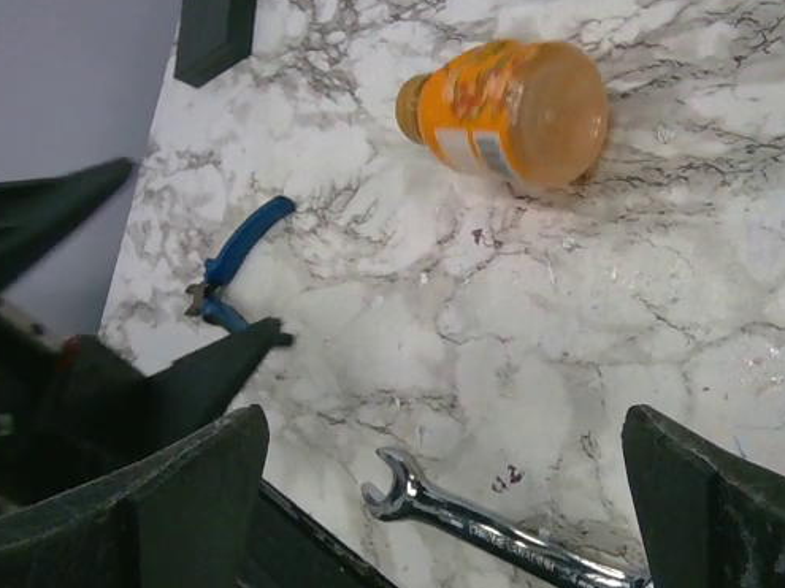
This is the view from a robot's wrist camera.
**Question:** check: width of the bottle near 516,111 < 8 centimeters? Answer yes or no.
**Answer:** yes

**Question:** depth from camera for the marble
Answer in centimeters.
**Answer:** 25.8 centimeters

